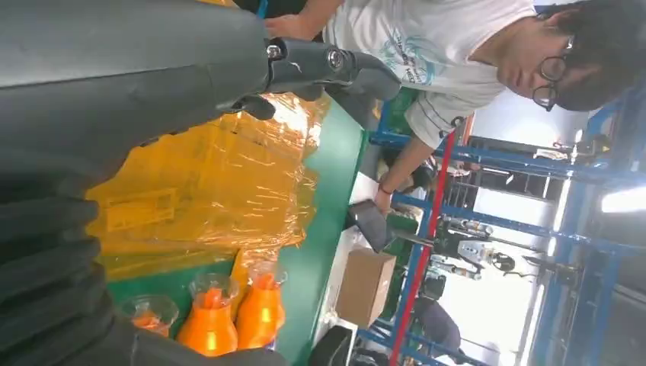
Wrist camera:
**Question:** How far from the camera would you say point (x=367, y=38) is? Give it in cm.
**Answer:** 84.4 centimeters

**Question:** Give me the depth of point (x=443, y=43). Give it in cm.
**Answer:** 76.9 centimeters

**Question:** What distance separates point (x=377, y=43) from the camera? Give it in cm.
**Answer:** 84.4 centimeters

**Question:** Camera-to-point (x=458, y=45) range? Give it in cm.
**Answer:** 75.6 centimeters

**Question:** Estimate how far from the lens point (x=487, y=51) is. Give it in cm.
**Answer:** 75.9 centimeters

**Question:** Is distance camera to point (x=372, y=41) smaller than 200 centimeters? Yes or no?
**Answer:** Yes

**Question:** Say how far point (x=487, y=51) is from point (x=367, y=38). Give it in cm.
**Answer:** 29.3 centimeters

